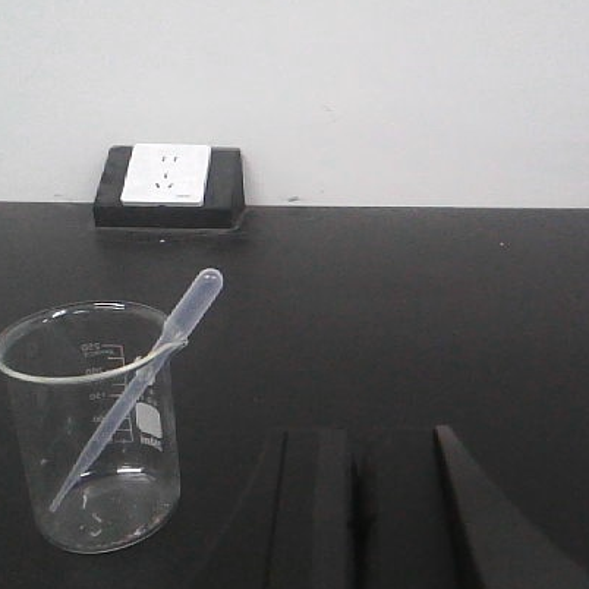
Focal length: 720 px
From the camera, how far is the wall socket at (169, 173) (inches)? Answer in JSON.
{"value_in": 30.6}
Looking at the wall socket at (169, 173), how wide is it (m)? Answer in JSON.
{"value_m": 0.085}
